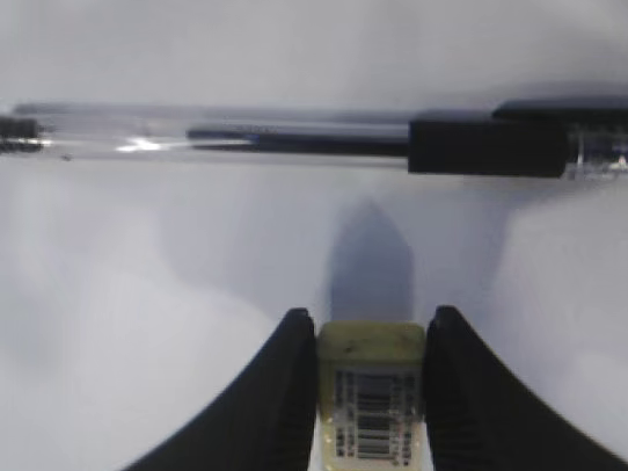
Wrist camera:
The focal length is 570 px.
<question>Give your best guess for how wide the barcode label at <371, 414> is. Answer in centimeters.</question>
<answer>A gripper closing on the barcode label at <371, 414> needs an opening of about 1.7 cm.</answer>
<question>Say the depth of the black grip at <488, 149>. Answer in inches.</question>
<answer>The black grip at <488, 149> lies at roughly 4.3 in from the camera.</answer>
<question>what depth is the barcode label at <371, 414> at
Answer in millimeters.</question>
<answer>The camera sees the barcode label at <371, 414> at a depth of 114 mm.</answer>
